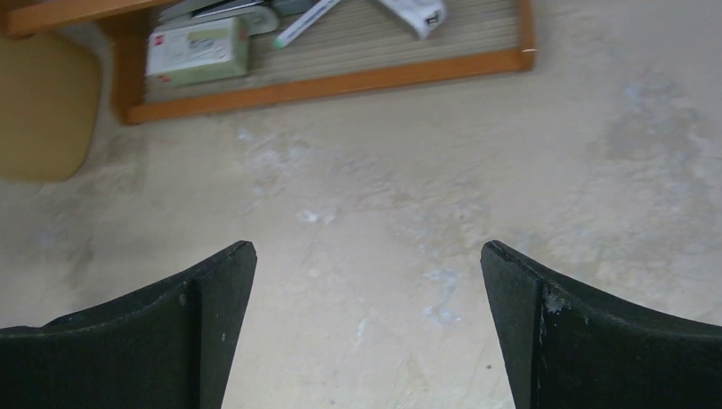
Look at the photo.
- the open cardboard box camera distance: not in frame
- deeper of the surface at 706,300 and the green-tipped pen: the green-tipped pen
- real distance the surface at 274,369 to the surface at 513,354: 0.35 m
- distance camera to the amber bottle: not visible
